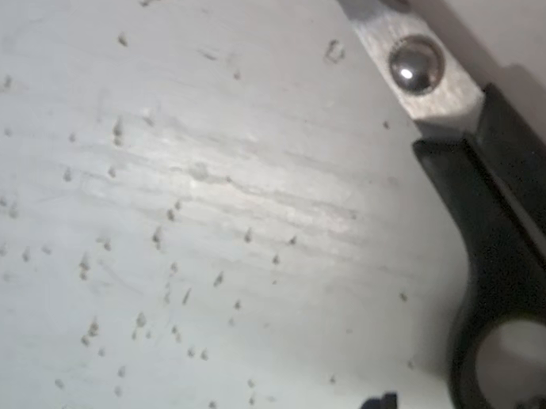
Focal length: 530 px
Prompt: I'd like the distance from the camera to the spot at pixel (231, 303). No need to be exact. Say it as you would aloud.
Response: twelve centimetres

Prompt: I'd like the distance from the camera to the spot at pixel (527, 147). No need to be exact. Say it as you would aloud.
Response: eight centimetres

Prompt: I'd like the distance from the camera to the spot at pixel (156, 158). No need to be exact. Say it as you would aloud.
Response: eleven centimetres

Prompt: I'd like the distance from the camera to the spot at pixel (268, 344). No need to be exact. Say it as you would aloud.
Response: twelve centimetres

